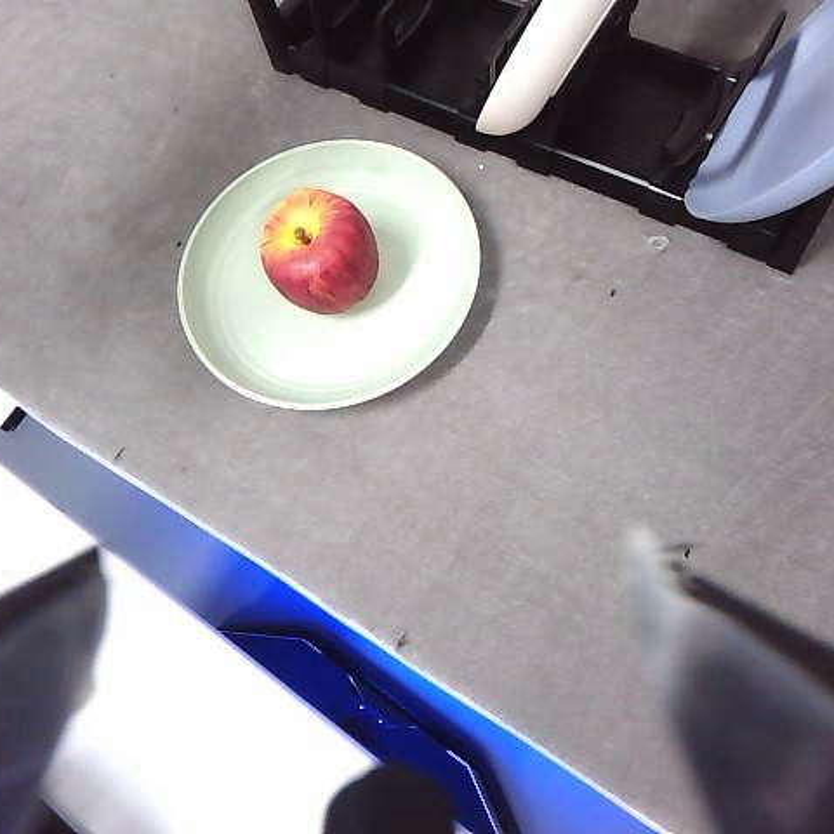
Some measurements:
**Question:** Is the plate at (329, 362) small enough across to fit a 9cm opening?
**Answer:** No.

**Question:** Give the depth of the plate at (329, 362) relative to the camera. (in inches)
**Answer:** Roughly 19.8in.

